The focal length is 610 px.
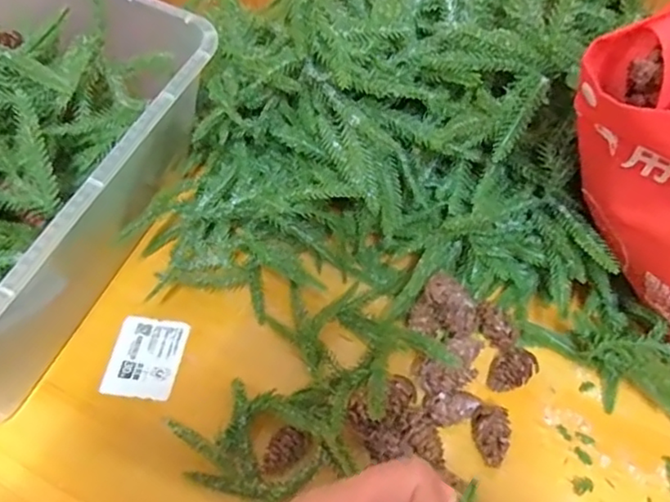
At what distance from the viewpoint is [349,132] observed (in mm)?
387

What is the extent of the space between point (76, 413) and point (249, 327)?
128 mm

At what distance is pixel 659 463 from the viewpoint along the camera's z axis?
0.379 meters

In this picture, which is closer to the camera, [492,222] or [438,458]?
[438,458]

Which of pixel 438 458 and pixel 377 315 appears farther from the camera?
pixel 377 315

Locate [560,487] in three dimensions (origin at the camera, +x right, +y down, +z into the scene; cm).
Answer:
(13.8, 14.5, 37.3)

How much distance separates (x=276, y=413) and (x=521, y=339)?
0.579ft

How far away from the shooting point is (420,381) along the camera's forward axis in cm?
38.7

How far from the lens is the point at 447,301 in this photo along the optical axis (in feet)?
1.305

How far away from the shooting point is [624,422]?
39.5 centimetres

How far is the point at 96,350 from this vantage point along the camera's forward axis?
1.422 ft

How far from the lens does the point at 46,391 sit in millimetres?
417

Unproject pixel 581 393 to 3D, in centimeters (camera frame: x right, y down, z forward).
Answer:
(16.4, 9.5, 40.7)

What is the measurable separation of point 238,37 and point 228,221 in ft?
0.481

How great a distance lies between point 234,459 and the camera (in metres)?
0.376

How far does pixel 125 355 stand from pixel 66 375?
1.66 inches

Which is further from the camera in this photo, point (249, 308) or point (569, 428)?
point (249, 308)

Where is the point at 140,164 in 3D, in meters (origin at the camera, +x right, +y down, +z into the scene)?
(-0.139, -0.062, 0.433)

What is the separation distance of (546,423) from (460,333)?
0.078m

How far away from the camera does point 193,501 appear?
36.9 centimetres

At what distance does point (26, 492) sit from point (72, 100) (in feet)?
0.830
